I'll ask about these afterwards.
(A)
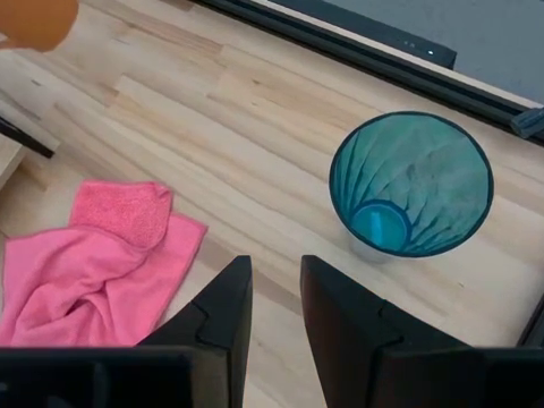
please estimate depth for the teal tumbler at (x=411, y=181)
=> 0.317m
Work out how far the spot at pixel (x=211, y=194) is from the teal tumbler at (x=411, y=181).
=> 0.208m
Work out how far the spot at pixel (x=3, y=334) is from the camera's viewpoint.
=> 0.382m
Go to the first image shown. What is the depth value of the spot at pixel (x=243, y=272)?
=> 0.091m
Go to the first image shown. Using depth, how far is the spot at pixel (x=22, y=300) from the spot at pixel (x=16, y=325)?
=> 0.029m
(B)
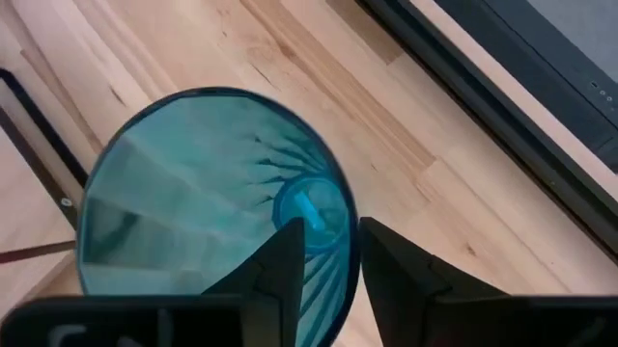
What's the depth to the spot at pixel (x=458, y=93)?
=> 0.223m
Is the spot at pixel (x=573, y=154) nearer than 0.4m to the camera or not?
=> Yes
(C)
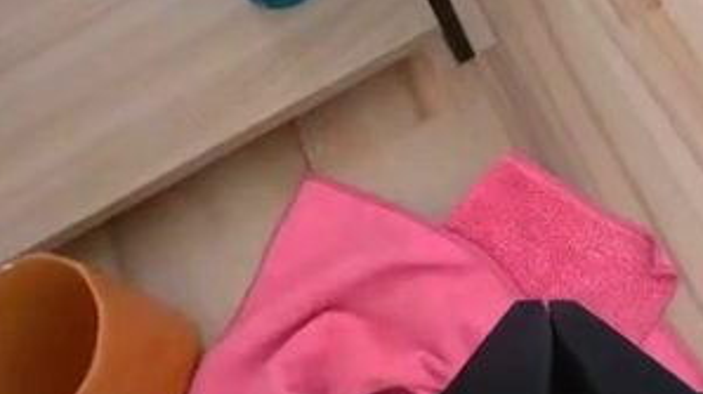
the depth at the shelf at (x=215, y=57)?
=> 0.476m
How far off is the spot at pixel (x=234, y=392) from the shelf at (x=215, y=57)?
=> 0.196m
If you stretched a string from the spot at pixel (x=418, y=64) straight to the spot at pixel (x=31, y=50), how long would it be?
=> 0.254m
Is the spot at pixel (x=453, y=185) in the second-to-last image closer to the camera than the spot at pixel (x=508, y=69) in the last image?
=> Yes
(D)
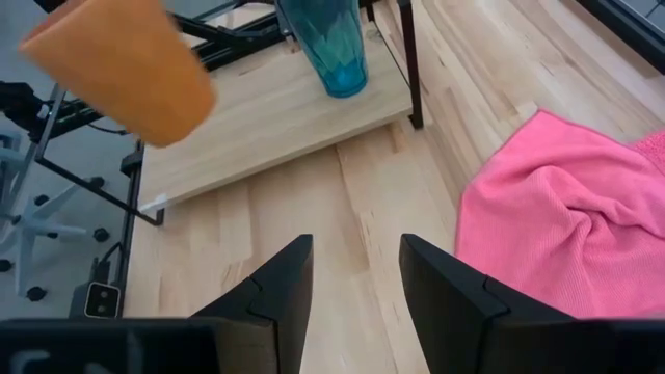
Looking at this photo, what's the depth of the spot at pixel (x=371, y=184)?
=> 0.428m
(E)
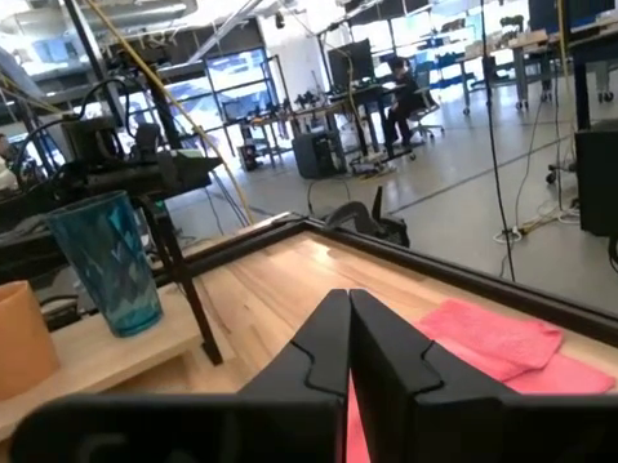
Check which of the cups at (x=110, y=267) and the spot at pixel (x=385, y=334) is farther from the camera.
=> The cups at (x=110, y=267)
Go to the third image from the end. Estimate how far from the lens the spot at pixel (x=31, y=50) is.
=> 0.535m
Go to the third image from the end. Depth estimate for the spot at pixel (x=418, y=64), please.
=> 0.474m
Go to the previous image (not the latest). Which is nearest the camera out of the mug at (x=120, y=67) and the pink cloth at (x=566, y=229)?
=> The mug
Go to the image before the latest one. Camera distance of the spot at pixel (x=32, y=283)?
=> 1.672m
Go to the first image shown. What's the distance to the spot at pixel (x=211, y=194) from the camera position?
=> 0.409m
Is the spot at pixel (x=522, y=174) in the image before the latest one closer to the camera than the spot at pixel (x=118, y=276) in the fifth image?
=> Yes
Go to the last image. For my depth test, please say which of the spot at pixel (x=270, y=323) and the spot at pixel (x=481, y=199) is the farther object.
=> The spot at pixel (x=481, y=199)
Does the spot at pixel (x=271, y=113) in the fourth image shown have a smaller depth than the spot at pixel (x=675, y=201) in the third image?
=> No
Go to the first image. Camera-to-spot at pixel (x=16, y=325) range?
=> 0.372m
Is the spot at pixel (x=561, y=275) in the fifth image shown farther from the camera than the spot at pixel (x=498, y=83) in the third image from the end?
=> Yes
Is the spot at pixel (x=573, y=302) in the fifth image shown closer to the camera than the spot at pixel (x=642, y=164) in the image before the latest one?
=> No
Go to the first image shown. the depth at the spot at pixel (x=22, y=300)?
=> 0.389m
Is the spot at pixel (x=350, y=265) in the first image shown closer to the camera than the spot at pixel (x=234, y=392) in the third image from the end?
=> Yes
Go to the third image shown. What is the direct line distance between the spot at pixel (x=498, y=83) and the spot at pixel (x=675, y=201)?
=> 0.127m
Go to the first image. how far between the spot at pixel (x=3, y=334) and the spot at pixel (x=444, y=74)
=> 0.551m
